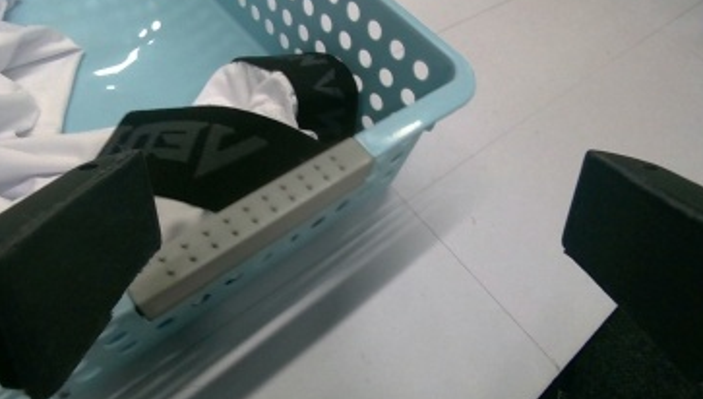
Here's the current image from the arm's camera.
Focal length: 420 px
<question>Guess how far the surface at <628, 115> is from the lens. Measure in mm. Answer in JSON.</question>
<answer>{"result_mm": 302}</answer>
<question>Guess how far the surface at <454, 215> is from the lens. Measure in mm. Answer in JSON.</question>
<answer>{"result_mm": 230}</answer>
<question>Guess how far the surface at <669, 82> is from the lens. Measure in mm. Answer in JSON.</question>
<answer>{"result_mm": 332}</answer>
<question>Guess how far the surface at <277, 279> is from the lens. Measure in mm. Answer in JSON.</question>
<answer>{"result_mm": 193}</answer>
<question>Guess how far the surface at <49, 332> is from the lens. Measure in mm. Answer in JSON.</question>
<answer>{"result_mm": 58}</answer>
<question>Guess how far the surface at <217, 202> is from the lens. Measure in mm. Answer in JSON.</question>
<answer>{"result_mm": 129}</answer>
